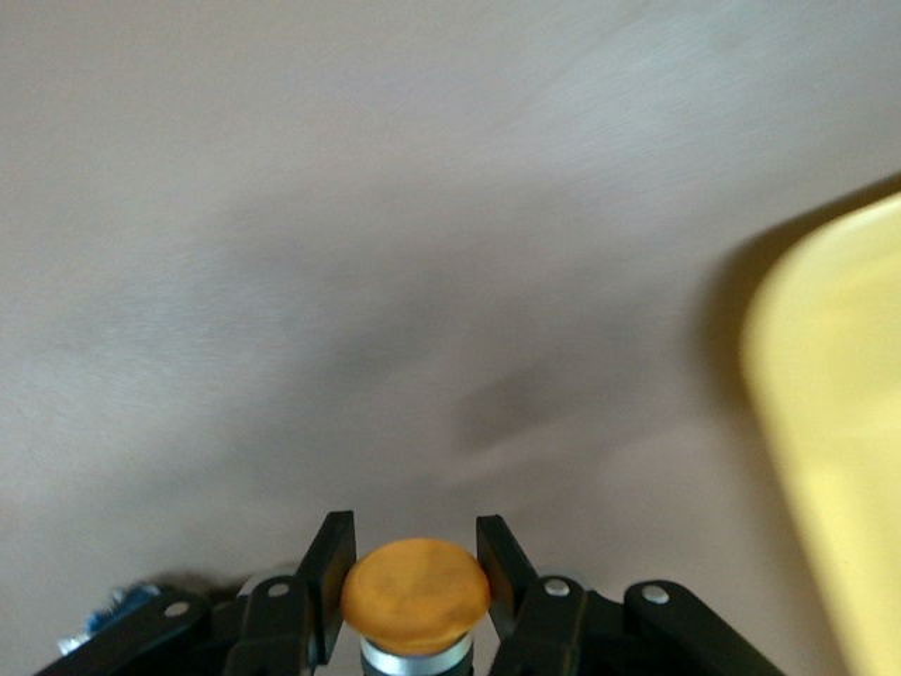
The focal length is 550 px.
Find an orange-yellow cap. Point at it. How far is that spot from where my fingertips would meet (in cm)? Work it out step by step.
Where the fingertips would meet: pixel (417, 538), depth ~ 16.4 cm
Orange-yellow cap: pixel (418, 593), depth ~ 12.7 cm
Forward = object depth - fingertip depth = 12.7 - 16.4 = -3.7 cm
Right of the fingertips ~ 0.3 cm
Down from the fingertips ~ 0.0 cm
Distance = sqrt(forward**2 + right**2 + down**2) = sqrt((-3.7)**2 + 0.3**2 + 0.0**2) = 3.7 cm
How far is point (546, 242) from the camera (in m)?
0.18
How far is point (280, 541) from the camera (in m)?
0.22
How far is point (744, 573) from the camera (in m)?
0.20
